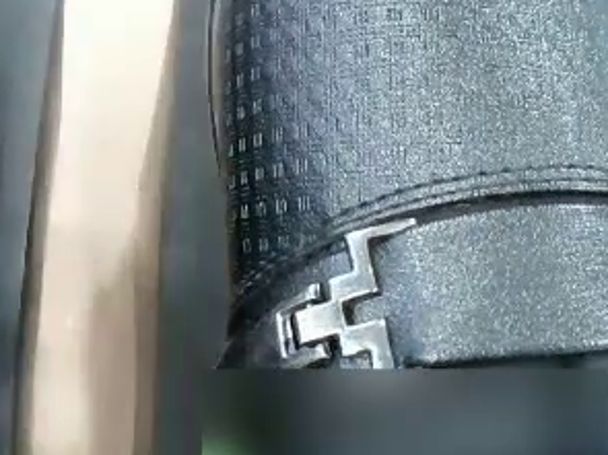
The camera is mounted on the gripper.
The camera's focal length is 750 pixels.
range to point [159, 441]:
8.4 inches
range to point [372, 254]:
4.5 inches
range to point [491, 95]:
4.6 inches
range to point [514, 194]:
4.4 inches
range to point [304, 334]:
4.6 inches
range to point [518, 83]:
4.6 inches
